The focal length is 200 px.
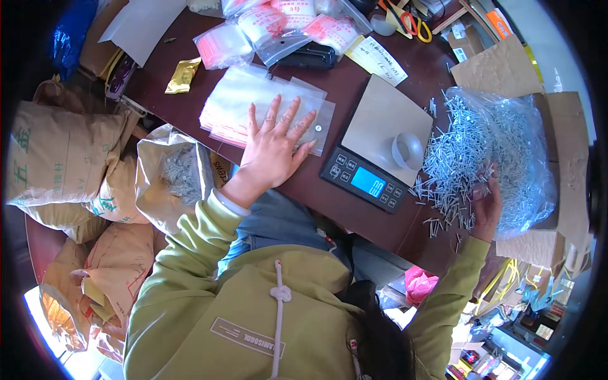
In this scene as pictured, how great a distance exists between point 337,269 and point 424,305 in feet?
0.698

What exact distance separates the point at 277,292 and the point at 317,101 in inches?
12.11

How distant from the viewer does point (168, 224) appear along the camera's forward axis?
1.190 ft

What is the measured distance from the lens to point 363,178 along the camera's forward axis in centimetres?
32.6

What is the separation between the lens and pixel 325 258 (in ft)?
1.062

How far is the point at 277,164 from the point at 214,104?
158mm

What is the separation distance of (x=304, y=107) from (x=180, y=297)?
343 millimetres

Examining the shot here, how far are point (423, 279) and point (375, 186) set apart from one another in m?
0.610

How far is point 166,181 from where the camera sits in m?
0.483

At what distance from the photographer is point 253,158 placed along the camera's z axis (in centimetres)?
28.7

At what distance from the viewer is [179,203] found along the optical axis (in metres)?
0.435

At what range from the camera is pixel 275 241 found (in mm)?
352

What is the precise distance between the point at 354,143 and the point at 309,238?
0.215 meters

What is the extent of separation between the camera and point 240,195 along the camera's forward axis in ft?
0.873

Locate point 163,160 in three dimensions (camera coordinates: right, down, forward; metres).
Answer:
(-0.410, -0.083, 0.454)

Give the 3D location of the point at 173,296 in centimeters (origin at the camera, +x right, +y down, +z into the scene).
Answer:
(-15.1, 12.5, 16.3)

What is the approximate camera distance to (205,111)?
0.287 metres

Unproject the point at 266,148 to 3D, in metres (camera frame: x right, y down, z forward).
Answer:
(-0.056, -0.060, 0.285)
